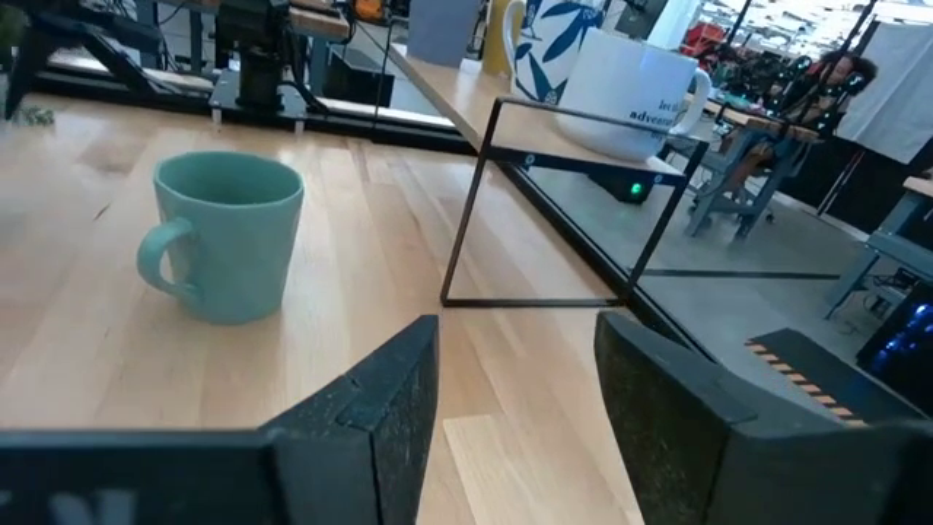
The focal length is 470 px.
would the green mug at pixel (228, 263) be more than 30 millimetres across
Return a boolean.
True

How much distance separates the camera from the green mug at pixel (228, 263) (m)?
0.281

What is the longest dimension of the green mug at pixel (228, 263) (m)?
0.114

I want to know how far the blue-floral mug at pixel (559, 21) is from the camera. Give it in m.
0.475

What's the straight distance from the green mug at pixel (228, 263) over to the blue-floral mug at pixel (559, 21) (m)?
0.391

